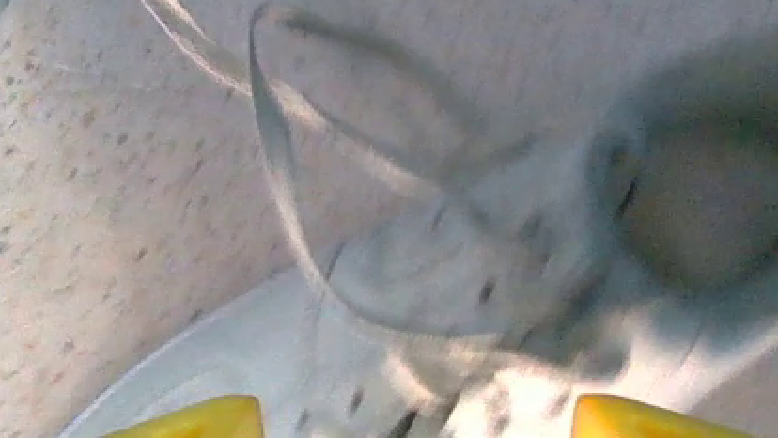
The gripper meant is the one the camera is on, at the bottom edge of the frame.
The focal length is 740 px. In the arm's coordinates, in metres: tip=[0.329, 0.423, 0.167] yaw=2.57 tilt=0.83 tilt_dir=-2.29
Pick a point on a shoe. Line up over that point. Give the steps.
Shoe: at (553, 267)
Going straight down, the gripper lands at: (367, 434)
Error right in the picture ≈ 0.035 m
Error up in the picture ≈ 0.032 m
Picture right, in the arm's axes = (cos(yaw), sin(yaw)) = (cos(2.57), sin(2.57)) = (-0.841, 0.541)
Picture up, in the arm's axes = (-sin(yaw), cos(yaw)) = (-0.541, -0.841)
Move = error right · picture right + error up · picture up = 0.035 · (-0.841, 0.541) + 0.032 · (-0.541, -0.841) = (-0.047, -0.008) m
Goal = tip + move = (0.329, 0.423) + (-0.047, -0.008) = (0.282, 0.415) m
Distance to move = √((-0.047)² + (-0.008)²) = 0.048 m
Already lined up (within 0.02 m)? 0.048 ≥ 0.02, so no
